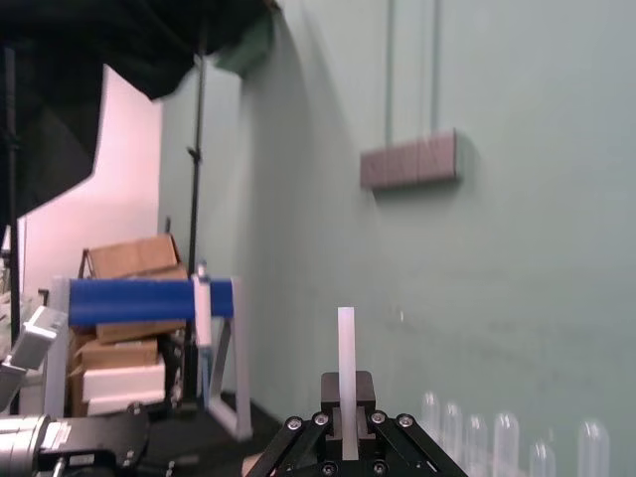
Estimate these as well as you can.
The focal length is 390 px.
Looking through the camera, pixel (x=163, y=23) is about 109.1 cm away.
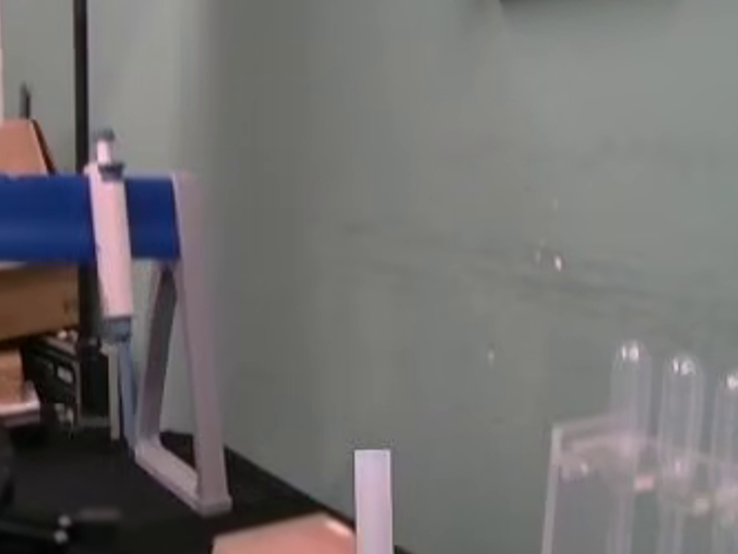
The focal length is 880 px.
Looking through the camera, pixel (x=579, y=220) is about 83.4 cm away.
